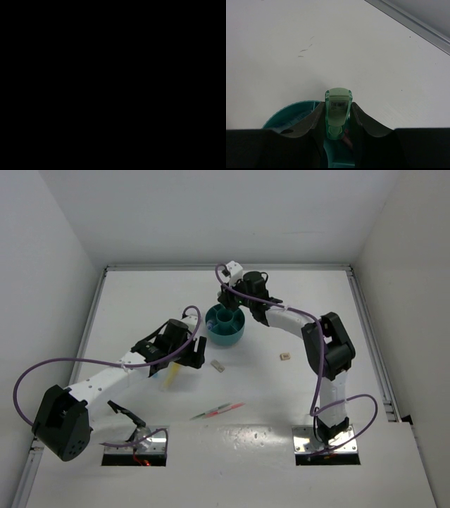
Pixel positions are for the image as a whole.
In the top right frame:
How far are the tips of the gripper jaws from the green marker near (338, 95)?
Looks like 23 mm.
